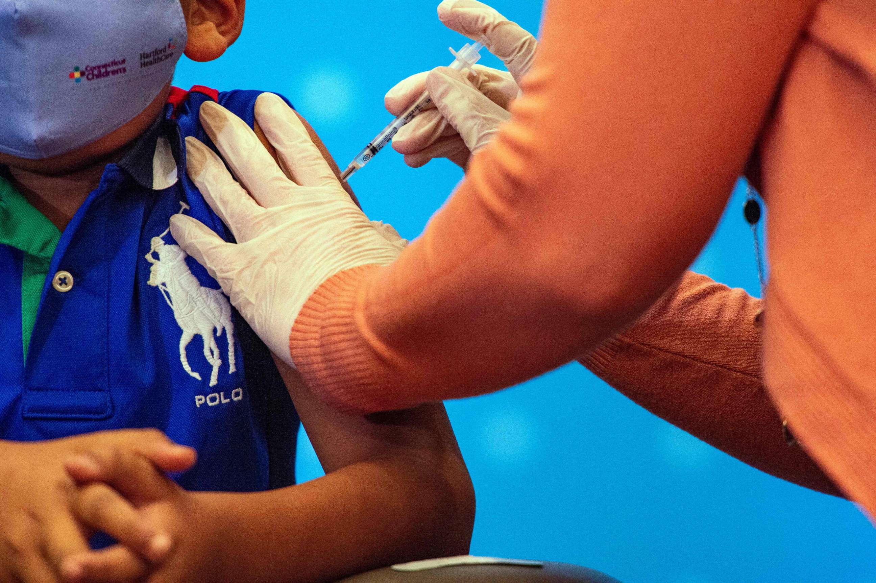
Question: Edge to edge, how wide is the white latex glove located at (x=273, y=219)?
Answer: 0.109 m or so.

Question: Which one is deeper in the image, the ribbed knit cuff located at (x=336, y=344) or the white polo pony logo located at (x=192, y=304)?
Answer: I think the white polo pony logo.

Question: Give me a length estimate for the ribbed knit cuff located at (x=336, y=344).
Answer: I'd put the ribbed knit cuff located at (x=336, y=344) at 0.077 m.

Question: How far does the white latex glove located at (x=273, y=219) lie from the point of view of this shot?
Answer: It's roughly 0.843 m from the lens.

